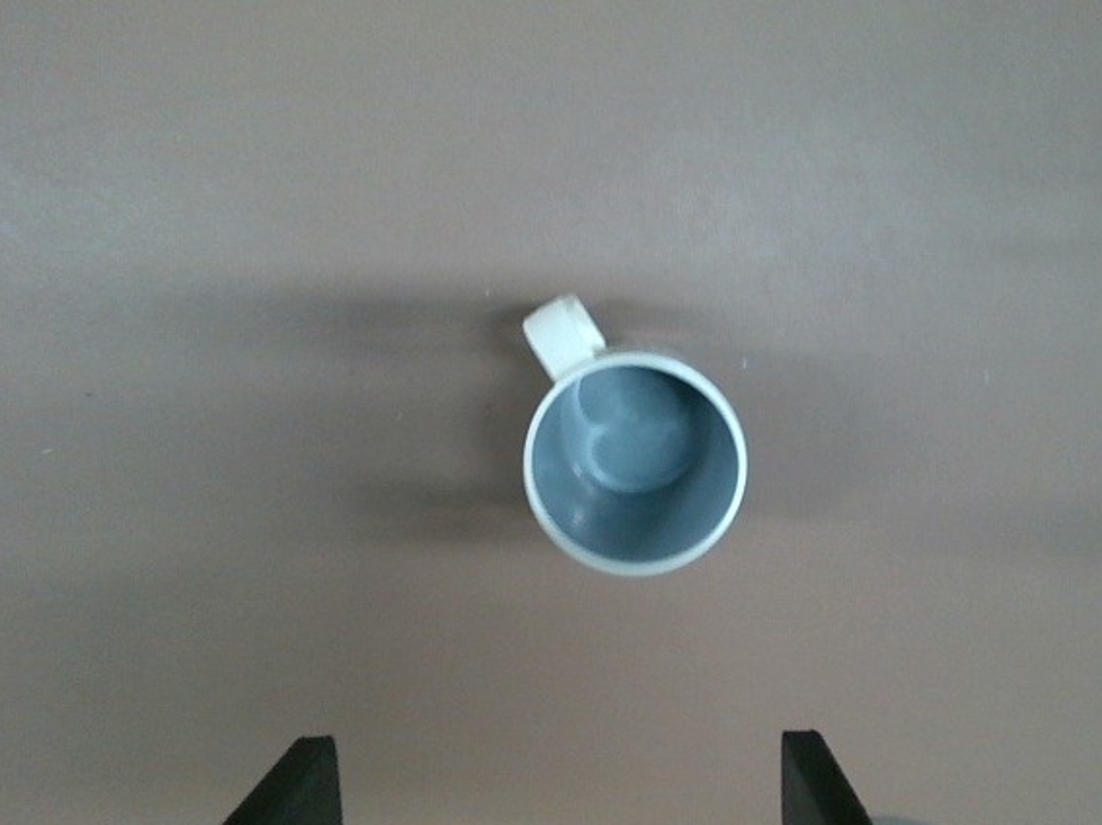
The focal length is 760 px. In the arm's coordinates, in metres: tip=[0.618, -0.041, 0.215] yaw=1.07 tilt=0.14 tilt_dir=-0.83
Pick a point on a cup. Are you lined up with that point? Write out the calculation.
Cup: at (635, 446)
Where the gripper would land: (596, 539)
Offset right in the image ≈ 0.014 m
Offset up in the image ≈ 0.020 m
Image right, in the arm's axes = (cos(yaw), sin(yaw)) = (cos(1.07), sin(1.07)) = (0.480, 0.877)
Image up, in the arm's axes = (-sin(yaw), cos(yaw)) = (-0.877, 0.480)
Move = offset right × image right + offset up × image up = 0.014 × (0.480, 0.877) + 0.020 × (-0.877, 0.480) = (-0.011, 0.022) m
New position = tip + move = (0.618, -0.041) + (-0.011, 0.022) = (0.607, -0.019) m
Distance to move = √((-0.011)² + 0.022²) = 0.025 m
Lined up (within 0.02 m)? 0.025 ≥ 0.02, so no
